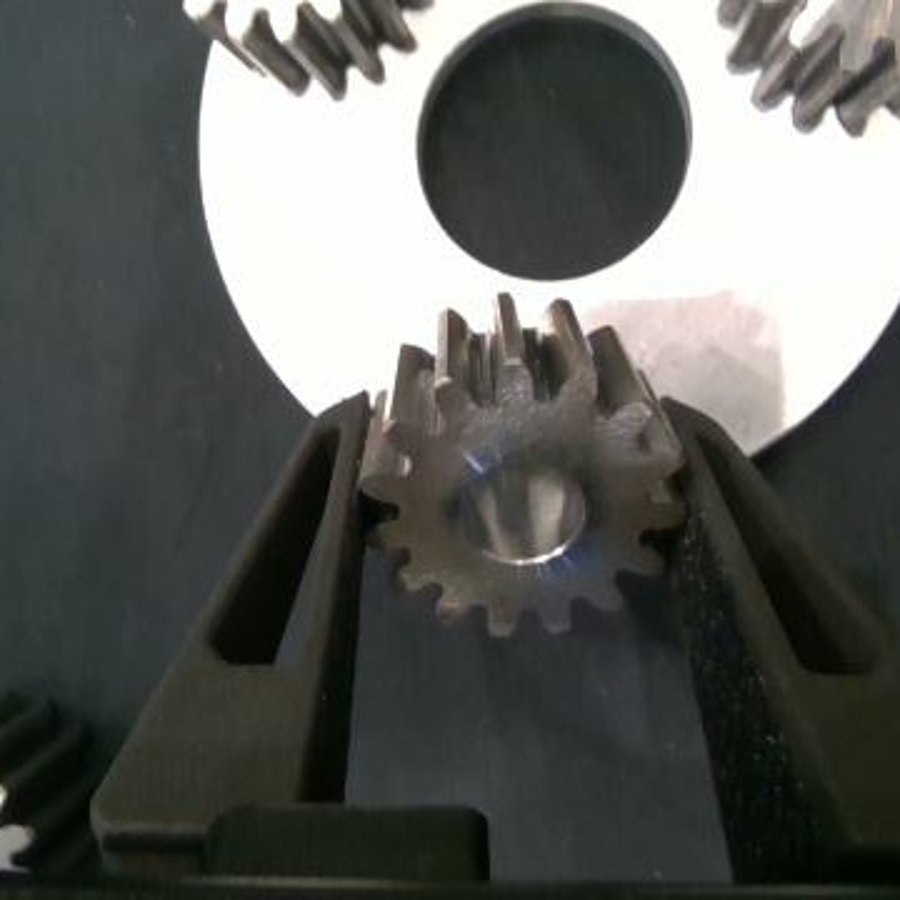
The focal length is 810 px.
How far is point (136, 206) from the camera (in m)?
0.171
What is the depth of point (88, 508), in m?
0.180
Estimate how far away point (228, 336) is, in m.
0.170
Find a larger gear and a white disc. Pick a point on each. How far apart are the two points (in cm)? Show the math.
Larger gear: pixel (523, 453), depth ~ 10.2 cm
White disc: pixel (751, 301), depth ~ 15.0 cm
Difference across the image ~ 5.5 cm
Depth difference = 15.0 - 10.2 = 4.8 cm
Distance = sqrt(difference across the image**2 + depth difference**2) = sqrt(5.5**2 + 4.8**2) = 7.3 cm
